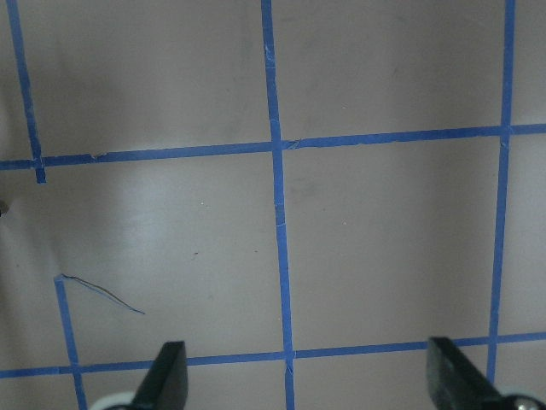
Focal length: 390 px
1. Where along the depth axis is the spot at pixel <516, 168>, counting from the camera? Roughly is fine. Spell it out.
forty-two centimetres
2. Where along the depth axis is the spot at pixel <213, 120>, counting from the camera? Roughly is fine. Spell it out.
forty centimetres
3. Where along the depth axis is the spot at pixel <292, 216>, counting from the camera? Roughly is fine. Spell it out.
forty-three centimetres
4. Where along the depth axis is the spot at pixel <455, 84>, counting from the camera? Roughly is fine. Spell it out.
forty centimetres
